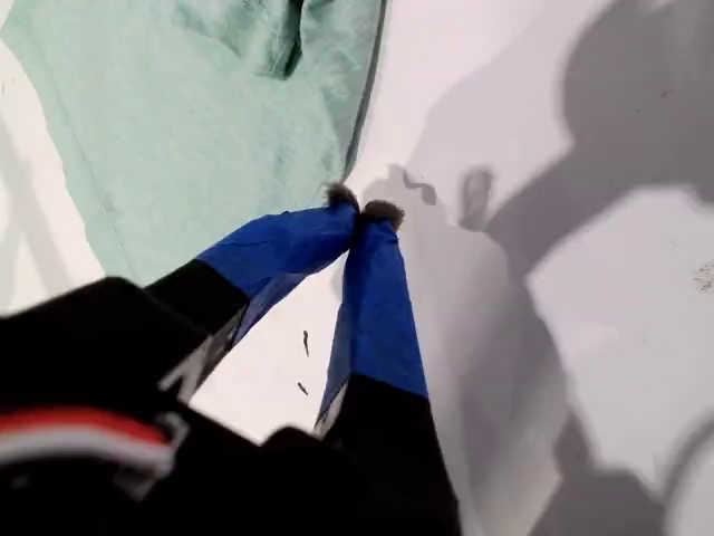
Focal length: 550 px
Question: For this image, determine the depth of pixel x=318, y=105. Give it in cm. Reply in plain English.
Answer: 18.9 cm from the camera.

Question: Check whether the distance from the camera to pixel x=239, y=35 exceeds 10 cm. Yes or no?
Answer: Yes

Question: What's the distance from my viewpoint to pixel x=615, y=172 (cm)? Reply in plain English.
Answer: It's 14.1 cm away.

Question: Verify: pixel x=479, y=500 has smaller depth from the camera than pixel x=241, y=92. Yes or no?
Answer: Yes

